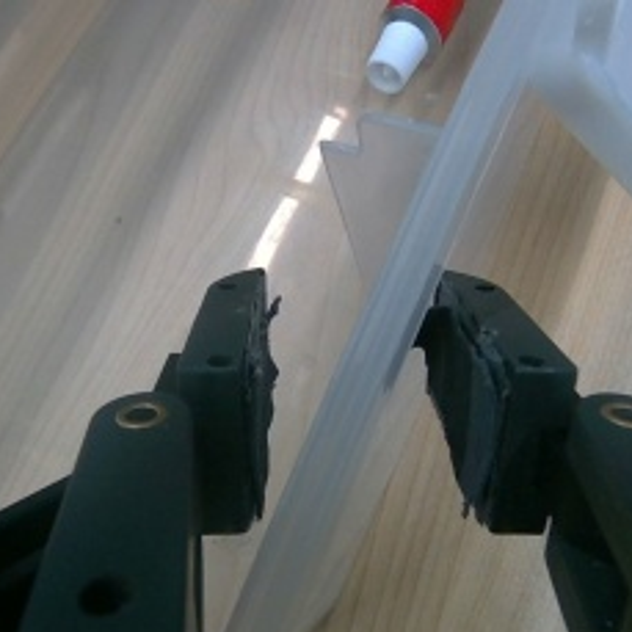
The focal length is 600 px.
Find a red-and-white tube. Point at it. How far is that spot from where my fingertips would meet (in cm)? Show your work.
Where the fingertips would meet: pixel (363, 365), depth ≈ 11.2 cm
Red-and-white tube: pixel (418, 45), depth ≈ 17.9 cm
Forward = object depth - fingertip depth = 17.9 - 11.2 = 6.7 cm
Right of the fingertips ≈ 2.3 cm
Down from the fingertips ≈ -9.2 cm
Total distance = √(forward² + right² + down²) = √(6.7² + 2.3² + (-9.2)²) = 11.6 cm
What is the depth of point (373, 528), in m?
0.15
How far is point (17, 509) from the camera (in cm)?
6.8
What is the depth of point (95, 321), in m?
0.19
